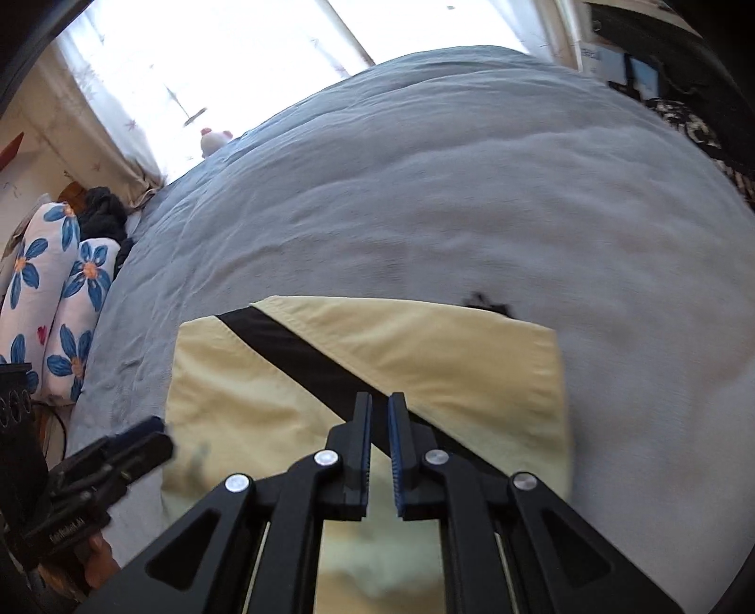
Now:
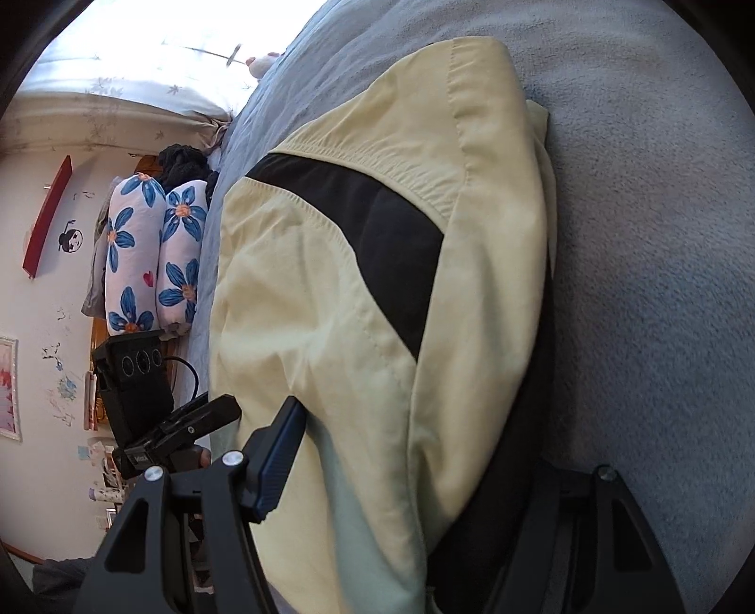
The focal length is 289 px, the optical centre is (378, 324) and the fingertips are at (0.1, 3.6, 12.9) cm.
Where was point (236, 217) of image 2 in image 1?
[202, 366]
